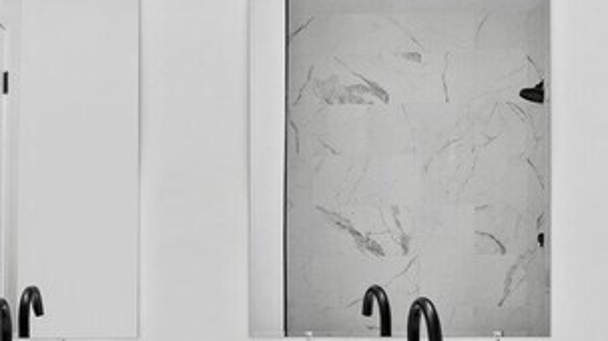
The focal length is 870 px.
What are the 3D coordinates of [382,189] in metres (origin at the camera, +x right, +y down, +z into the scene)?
(0.14, 0.04, 1.62)

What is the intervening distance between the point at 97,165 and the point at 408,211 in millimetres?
574

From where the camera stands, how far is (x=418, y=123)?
5.39 feet

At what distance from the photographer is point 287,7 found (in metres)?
1.64

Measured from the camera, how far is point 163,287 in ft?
5.17

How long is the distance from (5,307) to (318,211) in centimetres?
58

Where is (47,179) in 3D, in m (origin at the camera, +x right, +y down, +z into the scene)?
(-0.47, 0.01, 1.55)

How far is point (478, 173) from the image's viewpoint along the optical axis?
165 cm

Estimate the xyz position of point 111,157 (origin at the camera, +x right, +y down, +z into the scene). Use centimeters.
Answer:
(-35, -2, 157)

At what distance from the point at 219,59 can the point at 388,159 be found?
1.18 ft

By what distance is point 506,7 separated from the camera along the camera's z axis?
1692 millimetres

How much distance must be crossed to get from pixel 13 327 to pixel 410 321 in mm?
703

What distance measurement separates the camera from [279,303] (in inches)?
62.7

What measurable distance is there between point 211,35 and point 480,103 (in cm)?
51

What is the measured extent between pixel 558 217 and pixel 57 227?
0.92 meters

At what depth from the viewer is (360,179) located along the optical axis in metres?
1.62

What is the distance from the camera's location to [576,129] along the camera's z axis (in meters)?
1.68

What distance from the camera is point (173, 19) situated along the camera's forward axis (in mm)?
1621
